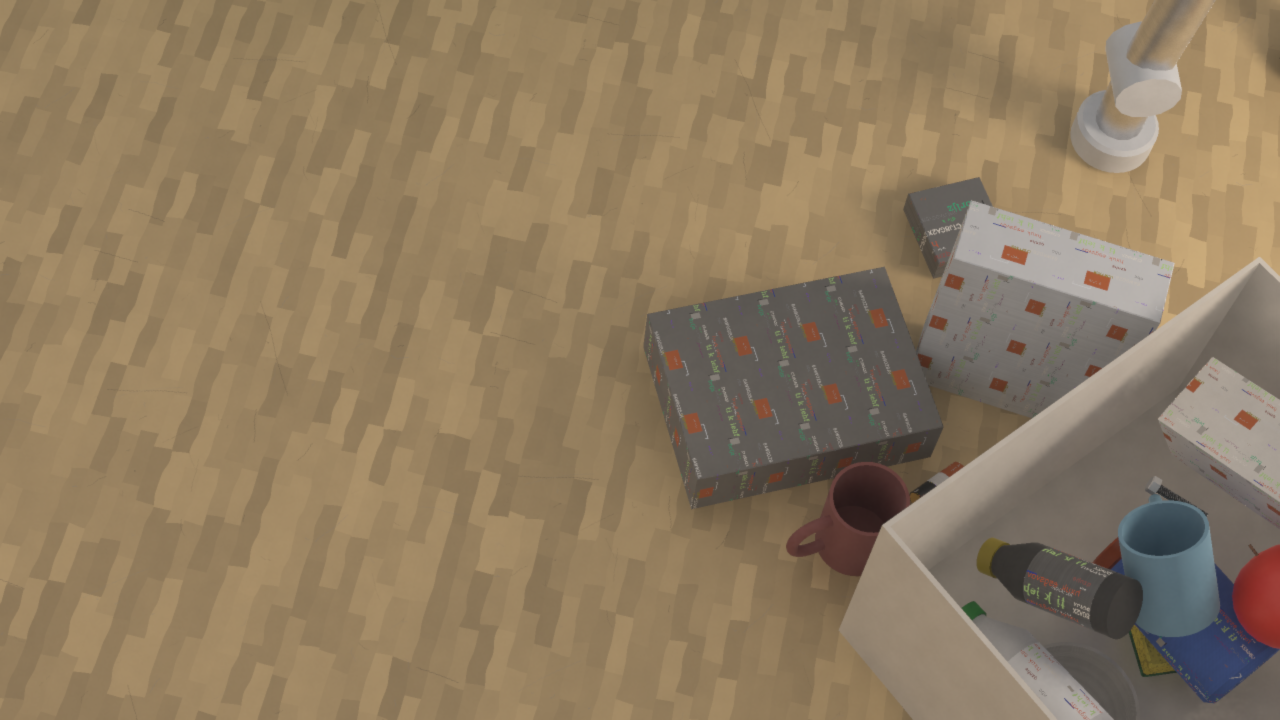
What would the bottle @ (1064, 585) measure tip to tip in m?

I'd guess 0.13 m.

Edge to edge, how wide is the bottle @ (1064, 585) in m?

About 0.05 m, judging by the image.

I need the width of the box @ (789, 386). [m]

Close to 0.22 m.

